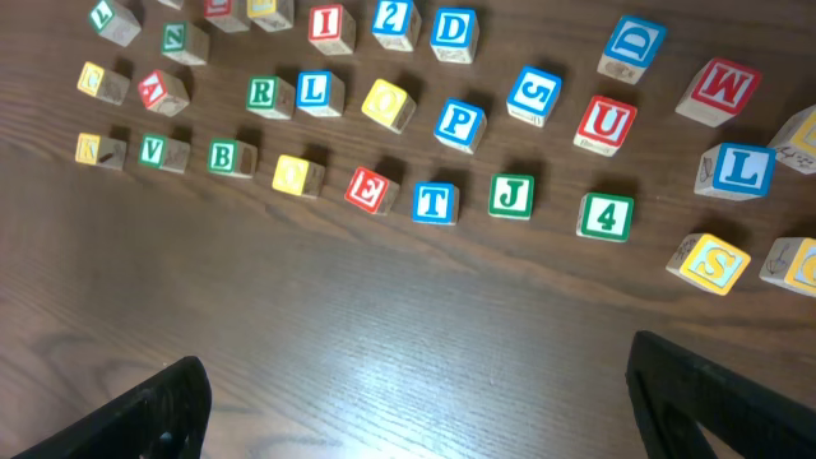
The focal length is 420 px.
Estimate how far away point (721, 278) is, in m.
0.26
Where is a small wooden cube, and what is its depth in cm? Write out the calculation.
Pixel: (709, 263)
Edge pixels: (695, 286), (721, 240)
Apparent size = √((721 − 695)² + (286 − 240)²) = 53 px
Real size ≈ 3.3 cm
Depth = focal length × real size / apparent size = 420 × 3.3 / 53 = 26.2 cm
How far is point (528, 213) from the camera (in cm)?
29.4
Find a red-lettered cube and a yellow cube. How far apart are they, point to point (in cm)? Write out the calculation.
Red-lettered cube: at (604, 126), depth ≈ 28.1 cm
Yellow cube: at (298, 174), depth ≈ 34.9 cm
Gap in the image plane ≈ 22.7 cm
Depth gap = 34.9 − 28.1 = 6.8 cm
Distance = √(gap in the image plane² + depth gap²) = √(22.7² + 6.8²) = 23.7 cm
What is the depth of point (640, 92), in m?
0.30
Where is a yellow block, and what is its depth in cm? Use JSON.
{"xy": [92, 75], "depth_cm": 42.4}
